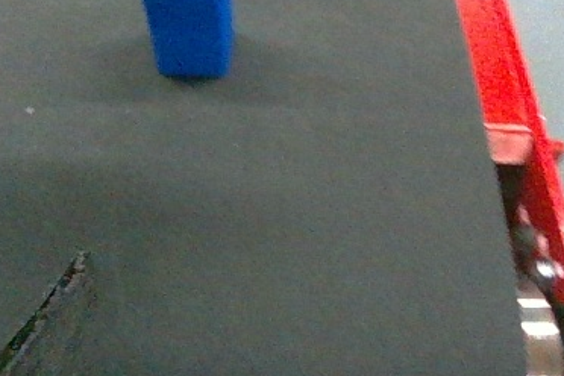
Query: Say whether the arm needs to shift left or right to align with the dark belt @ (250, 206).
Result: left
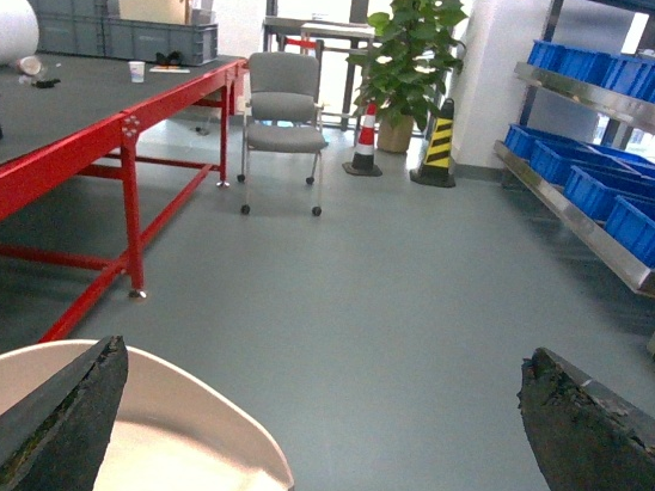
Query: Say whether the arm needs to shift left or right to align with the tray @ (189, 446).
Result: left
